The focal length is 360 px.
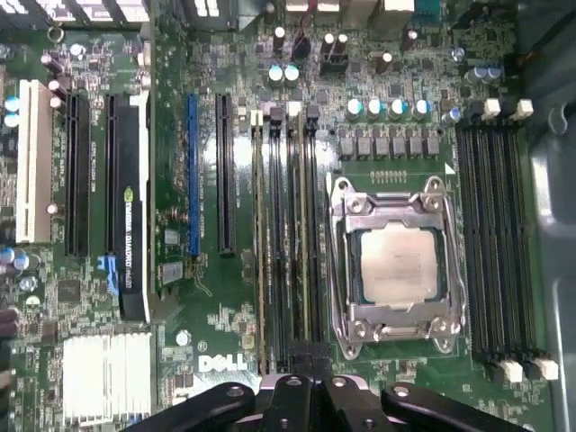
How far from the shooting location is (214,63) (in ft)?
0.69

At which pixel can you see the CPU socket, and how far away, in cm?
(396, 261), 20.1 cm

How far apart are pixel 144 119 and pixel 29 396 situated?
0.17m

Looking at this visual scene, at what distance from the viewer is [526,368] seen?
7.54 inches

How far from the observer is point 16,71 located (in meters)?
0.20

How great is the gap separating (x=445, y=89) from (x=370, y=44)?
54mm

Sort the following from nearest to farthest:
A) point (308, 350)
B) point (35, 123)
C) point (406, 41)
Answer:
point (308, 350) → point (35, 123) → point (406, 41)

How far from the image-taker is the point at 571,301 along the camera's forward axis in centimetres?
19.6

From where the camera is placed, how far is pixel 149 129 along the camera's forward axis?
0.447 ft

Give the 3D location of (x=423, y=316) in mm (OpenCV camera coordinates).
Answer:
(77, 54, 200)

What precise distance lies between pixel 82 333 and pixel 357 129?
194mm

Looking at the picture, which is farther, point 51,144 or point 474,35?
point 474,35

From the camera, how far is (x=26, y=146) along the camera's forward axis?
7.27 inches

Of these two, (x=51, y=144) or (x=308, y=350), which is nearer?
(x=308, y=350)

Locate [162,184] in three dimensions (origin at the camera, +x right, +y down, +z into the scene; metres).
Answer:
(-0.050, -0.015, 0.142)

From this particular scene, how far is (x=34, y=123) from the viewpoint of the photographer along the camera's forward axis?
0.19 meters

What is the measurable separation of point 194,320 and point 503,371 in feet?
0.56

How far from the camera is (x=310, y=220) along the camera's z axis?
0.20m
